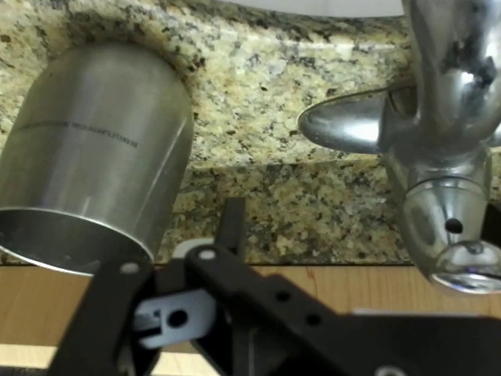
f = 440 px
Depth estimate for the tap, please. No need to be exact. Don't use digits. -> thirteen centimetres
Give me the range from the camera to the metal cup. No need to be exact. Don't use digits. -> eighteen centimetres
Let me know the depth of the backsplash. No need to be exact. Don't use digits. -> twenty-nine centimetres
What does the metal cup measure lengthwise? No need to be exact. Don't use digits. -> thirteen centimetres
